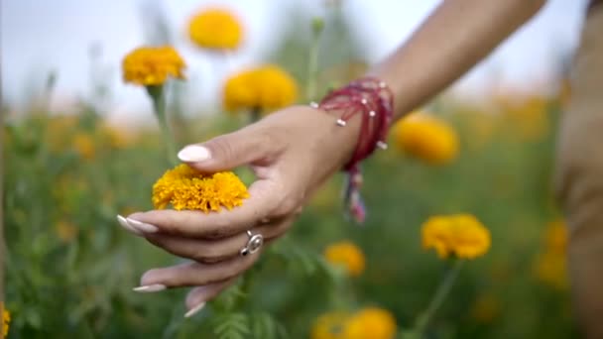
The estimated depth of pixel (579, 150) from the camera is 123.4cm.
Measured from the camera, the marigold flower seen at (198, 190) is 80.7cm away.
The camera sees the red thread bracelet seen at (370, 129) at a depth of 96.4cm.
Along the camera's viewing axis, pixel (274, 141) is 86.1cm out.
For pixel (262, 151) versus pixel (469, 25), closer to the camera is pixel (262, 151).
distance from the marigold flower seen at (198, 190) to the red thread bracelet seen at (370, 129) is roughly 20.4cm
